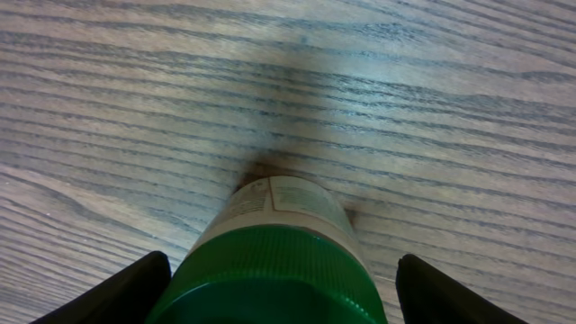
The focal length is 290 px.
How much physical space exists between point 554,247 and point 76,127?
244 millimetres

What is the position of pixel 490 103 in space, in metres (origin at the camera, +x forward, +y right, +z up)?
(0.131, 0.093, 0.026)

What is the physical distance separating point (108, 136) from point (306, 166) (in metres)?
0.099

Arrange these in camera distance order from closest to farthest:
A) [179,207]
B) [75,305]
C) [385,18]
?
[75,305]
[385,18]
[179,207]

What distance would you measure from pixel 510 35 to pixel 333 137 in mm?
88

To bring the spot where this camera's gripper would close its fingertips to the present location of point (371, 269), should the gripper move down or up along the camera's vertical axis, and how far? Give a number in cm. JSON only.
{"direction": "down", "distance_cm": 2.1}

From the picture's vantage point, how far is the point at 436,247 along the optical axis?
5.74 inches

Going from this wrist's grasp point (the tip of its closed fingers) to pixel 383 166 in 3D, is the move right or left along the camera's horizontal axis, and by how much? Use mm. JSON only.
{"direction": "right", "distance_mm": 47}

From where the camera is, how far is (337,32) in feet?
0.425

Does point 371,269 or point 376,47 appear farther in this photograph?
point 371,269

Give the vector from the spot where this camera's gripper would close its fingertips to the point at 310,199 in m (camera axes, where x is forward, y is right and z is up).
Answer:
(0.018, 0.010, 0.020)

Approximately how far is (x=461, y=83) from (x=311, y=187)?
0.269 feet

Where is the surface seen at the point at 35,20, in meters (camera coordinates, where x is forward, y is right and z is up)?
(0.136, -0.117, 0.066)

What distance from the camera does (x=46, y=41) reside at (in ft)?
0.450

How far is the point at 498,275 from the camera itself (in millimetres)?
147

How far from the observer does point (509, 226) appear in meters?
0.142

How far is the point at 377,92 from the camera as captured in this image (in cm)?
13.3

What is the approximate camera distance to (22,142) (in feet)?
0.484

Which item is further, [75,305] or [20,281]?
[20,281]

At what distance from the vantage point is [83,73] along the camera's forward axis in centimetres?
13.9

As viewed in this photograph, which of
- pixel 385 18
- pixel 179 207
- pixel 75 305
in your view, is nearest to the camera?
pixel 75 305

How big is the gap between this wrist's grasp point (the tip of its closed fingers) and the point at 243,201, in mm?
31

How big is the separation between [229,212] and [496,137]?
0.125m

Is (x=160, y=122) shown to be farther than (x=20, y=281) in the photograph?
No

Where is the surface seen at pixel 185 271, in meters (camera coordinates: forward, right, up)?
(0.072, -0.025, -0.027)

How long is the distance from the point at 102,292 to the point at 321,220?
6.0 cm

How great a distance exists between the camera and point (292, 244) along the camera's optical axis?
73mm
